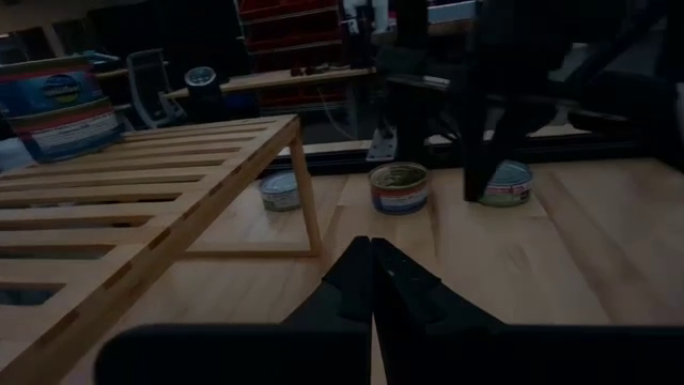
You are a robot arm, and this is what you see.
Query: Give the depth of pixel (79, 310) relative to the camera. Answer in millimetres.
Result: 120
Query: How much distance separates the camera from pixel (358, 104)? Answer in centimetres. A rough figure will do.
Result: 320
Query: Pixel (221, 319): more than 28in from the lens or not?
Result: No
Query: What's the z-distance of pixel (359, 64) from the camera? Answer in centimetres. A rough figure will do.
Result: 293
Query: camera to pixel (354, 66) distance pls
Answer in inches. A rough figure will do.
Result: 116
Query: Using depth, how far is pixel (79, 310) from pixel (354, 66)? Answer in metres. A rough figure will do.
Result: 3.05
